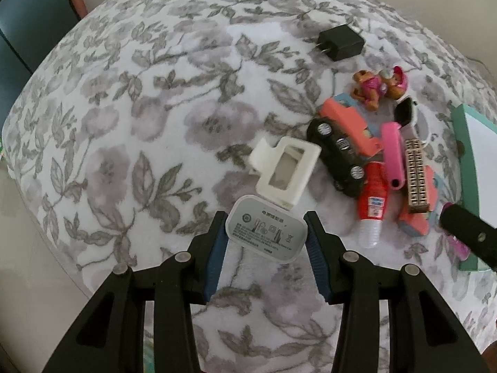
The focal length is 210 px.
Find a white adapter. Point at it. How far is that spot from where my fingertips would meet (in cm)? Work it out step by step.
Where the fingertips would meet: pixel (263, 218), depth ≈ 13.1 cm
White adapter: pixel (266, 233), depth ≈ 10.3 cm
Ahead = object depth − fingertip depth = 10.3 − 13.1 = -2.8 cm
Right of the fingertips ≈ 0.2 cm
Down from the fingertips ≈ 0.1 cm
Distance = √(ahead² + right² + down²) = √((-2.8)² + 0.2² + 0.1²) = 2.8 cm
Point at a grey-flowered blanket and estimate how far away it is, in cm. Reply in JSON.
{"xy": [143, 90], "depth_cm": 21.4}
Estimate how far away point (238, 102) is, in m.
0.21
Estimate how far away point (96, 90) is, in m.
0.22
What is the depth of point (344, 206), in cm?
17.7
